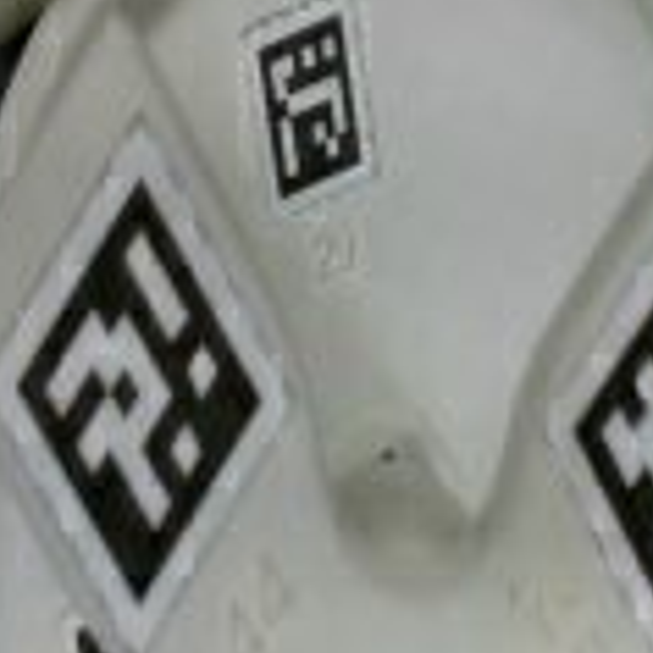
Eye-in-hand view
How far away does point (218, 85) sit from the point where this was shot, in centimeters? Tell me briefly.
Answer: The estimated depth of point (218, 85) from the camera is 20.8 centimeters.
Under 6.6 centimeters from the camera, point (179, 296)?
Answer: no
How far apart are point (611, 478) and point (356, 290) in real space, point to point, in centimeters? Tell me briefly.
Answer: The distance separating point (611, 478) and point (356, 290) is roughly 11.4 centimeters.
